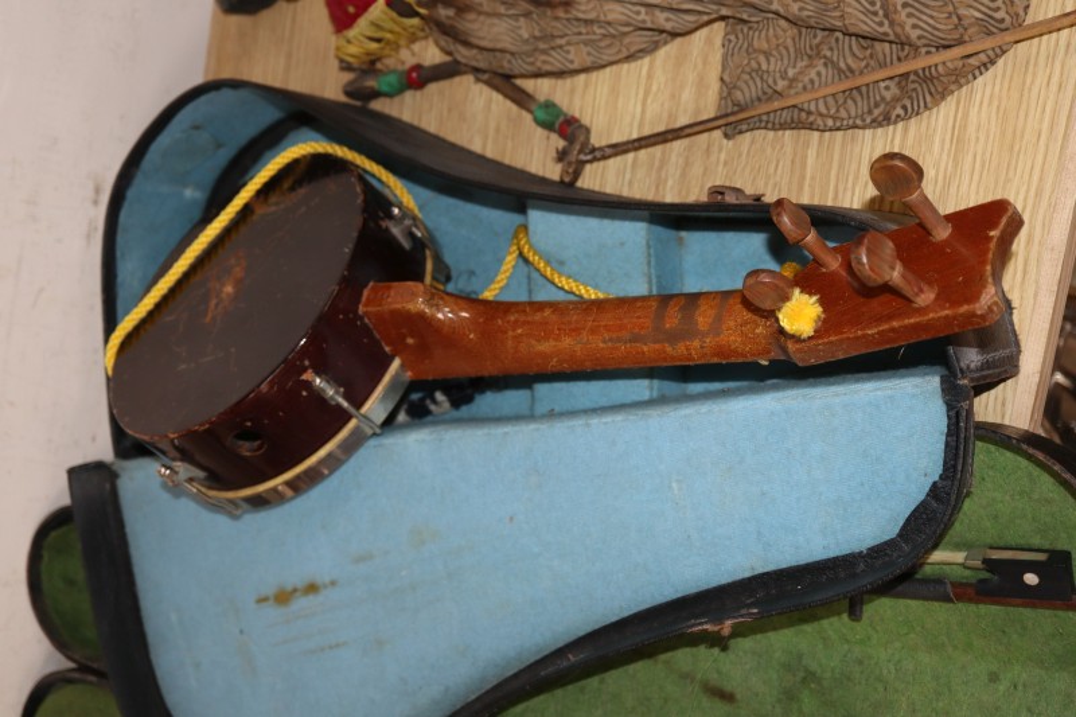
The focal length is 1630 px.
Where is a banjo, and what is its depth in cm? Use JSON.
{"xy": [389, 320], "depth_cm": 94.4}
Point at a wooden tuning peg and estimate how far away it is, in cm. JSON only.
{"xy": [908, 190], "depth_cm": 73.3}
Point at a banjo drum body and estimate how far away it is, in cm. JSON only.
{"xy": [273, 339], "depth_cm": 95.5}
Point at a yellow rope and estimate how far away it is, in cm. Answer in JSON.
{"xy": [229, 217], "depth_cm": 100.2}
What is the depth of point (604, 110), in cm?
108.3
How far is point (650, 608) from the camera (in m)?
0.911
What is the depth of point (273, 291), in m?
0.981
